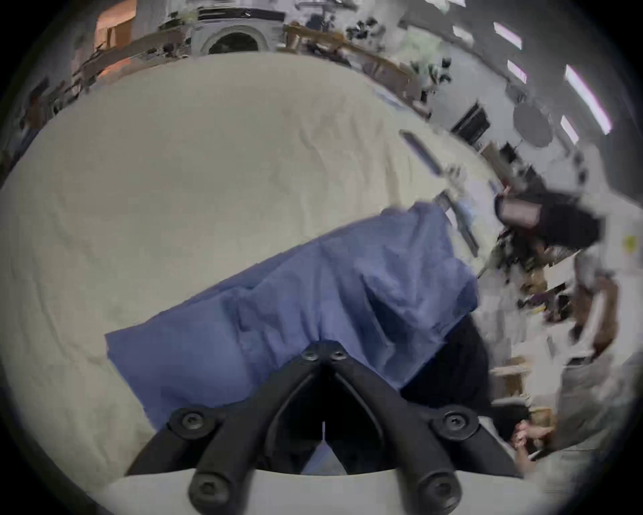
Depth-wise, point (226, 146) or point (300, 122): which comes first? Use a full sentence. The nearer to the camera, of point (226, 146) and point (300, 122), is point (226, 146).
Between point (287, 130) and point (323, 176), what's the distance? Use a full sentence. distance from point (287, 130) to point (323, 176) is roughly 4.4in
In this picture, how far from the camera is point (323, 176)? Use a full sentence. The range from the camera to point (323, 176) is 9.8in.
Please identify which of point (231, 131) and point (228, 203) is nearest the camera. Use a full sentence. Between point (231, 131) and point (228, 203), the one that comes first in depth is point (228, 203).
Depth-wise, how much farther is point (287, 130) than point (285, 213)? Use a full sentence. Point (287, 130) sits deeper in the scene than point (285, 213), by 2.3in.
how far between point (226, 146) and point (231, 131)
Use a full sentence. Point (231, 131) lies at a distance from point (226, 146) of about 1.5in.
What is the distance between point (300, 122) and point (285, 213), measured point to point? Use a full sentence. Point (300, 122) and point (285, 213) sit about 8.3in from each other.
